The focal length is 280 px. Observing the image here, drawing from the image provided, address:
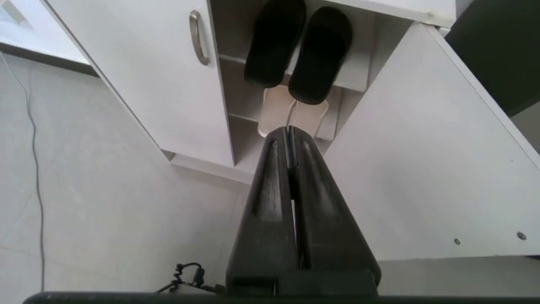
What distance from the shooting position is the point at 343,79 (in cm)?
54.2

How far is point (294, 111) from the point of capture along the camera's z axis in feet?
2.37

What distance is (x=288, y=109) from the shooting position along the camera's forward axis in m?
0.72

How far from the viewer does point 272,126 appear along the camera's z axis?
0.70 metres

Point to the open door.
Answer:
(422, 144)
